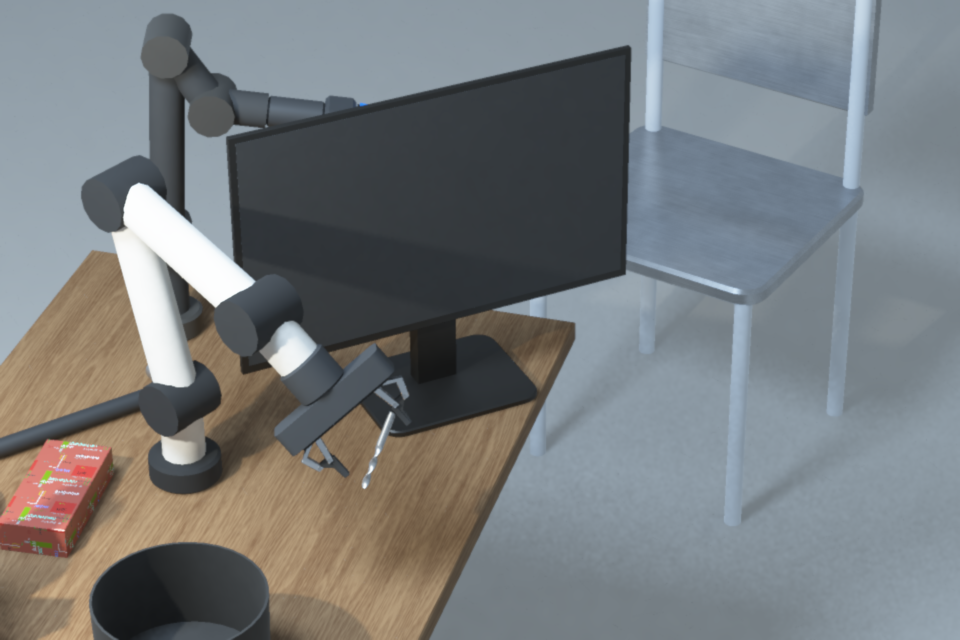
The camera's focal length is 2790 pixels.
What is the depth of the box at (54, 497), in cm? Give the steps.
True size ~ 9.4 cm
Edges: (23, 480), (89, 516)
Size in the image = sqrt((89 - 23)**2 + (516 - 480)**2) = 75 px
Distance = focal length * true size / size in the image = 2790 * 9.4 / 75 = 349.7 cm
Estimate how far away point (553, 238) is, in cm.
361.6
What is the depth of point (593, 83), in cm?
352.1
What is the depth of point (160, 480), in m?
3.458
